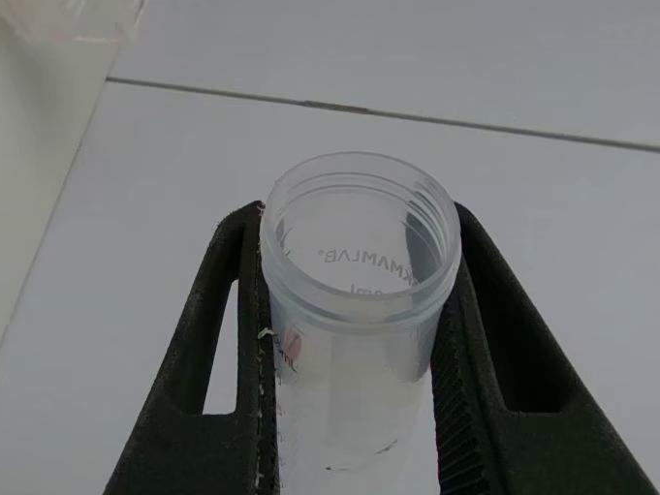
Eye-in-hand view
Is point (60, 345) or point (283, 64) the nearer one? point (60, 345)
what depth is point (45, 190) at
(Unit: m) Number only. 0.406
Relative to the camera, is point (25, 28) farther off than point (235, 79)? No
Depth to point (64, 190), please. (Unit: m) Number only. 0.424
